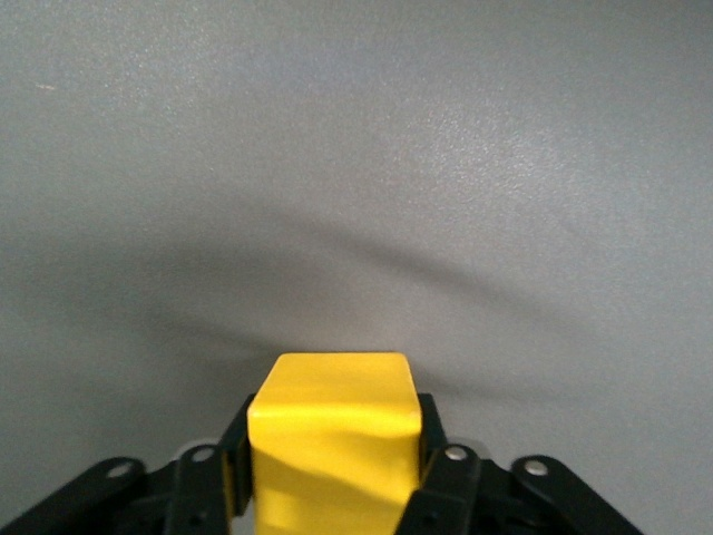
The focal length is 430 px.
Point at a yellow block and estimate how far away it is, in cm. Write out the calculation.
Position in the image: (335, 417)
Endpoints: (251, 444), (418, 444)
Apparent size = 418 − 251 = 167 px
Real size ≈ 4.8 cm
Distance = focal length × real size ÷ apparent size = 430 × 4.8 ÷ 167 = 12.4 cm
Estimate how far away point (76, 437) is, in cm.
17.3
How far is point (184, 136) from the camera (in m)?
0.160
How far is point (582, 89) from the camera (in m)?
0.163
